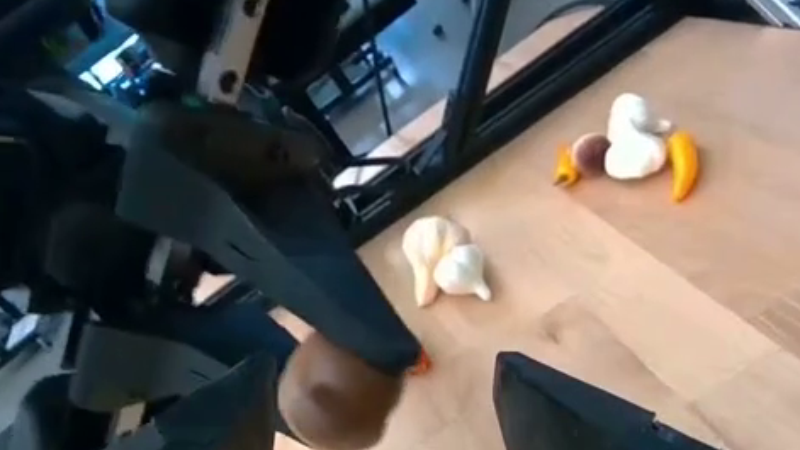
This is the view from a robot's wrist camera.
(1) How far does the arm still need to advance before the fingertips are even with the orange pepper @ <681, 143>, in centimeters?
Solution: 25.5cm
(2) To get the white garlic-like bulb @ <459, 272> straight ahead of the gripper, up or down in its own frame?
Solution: down
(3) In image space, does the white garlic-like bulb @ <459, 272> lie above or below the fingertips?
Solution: above
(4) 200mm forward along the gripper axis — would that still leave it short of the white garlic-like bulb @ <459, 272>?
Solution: yep
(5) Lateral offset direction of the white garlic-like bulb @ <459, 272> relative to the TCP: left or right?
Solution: right
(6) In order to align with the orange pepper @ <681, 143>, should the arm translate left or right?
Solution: right
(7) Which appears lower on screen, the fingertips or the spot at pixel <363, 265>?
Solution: the fingertips
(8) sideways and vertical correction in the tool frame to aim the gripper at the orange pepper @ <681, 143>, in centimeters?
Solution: right by 20.0cm, up by 2.2cm
